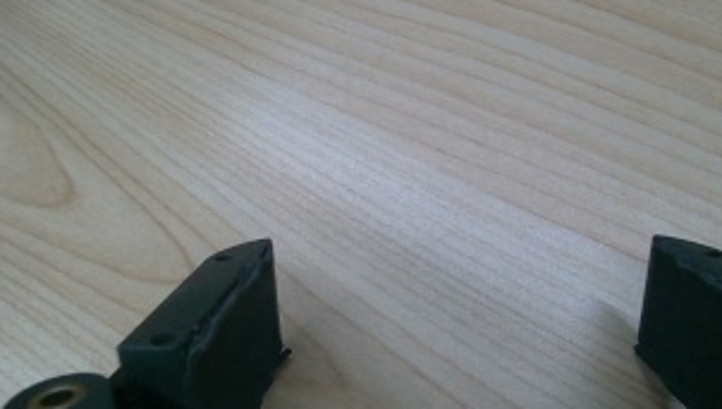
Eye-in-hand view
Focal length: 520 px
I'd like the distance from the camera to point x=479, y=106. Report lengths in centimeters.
13.4 centimeters
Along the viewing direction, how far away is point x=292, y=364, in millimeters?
102 millimeters
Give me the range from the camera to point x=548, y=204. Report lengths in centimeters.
11.6 centimeters
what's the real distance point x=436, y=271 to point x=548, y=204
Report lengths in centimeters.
3.1 centimeters
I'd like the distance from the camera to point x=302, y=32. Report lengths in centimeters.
15.4 centimeters
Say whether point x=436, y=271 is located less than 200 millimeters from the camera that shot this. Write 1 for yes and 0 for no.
1
